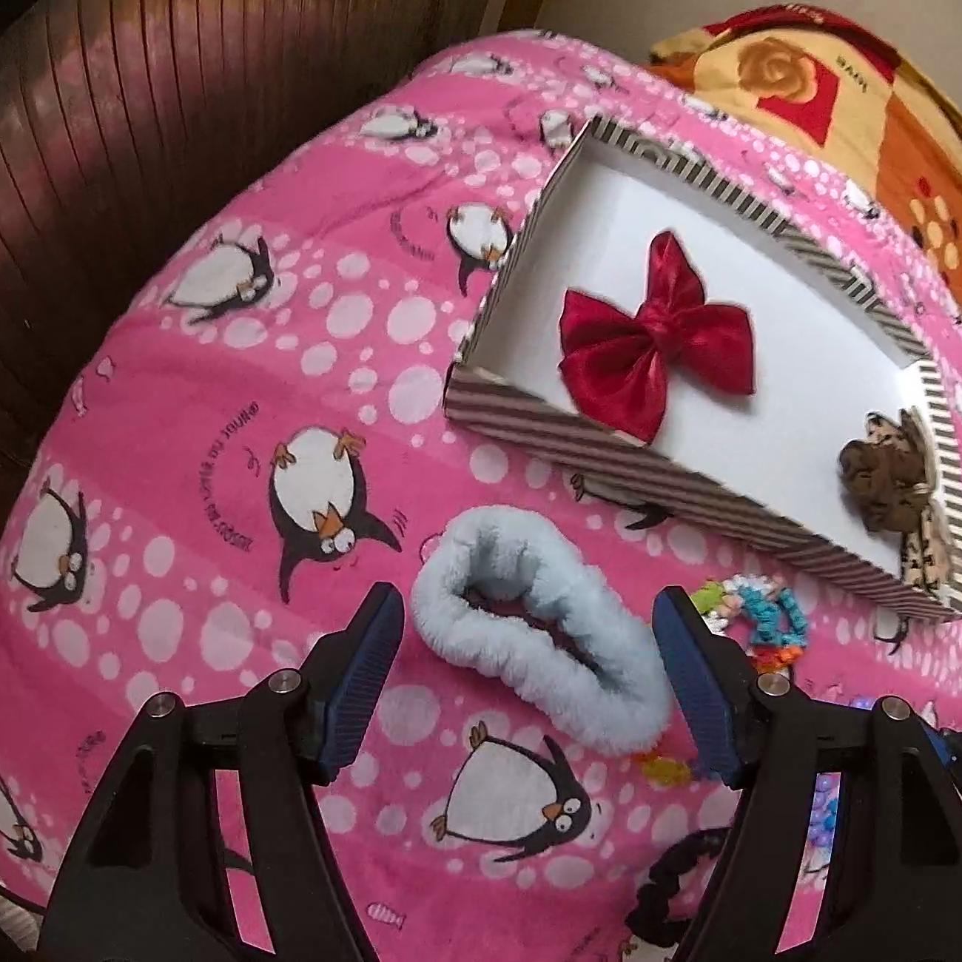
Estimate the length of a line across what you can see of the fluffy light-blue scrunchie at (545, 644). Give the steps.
Real size: about 3.7 cm
Edges: (515, 693), (593, 566)
Size in the image = sqrt((593 - 515)^2 + (693 - 566)^2) = 149 px
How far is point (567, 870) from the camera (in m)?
0.119
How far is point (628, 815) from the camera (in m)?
0.131
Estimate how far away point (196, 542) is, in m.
0.120
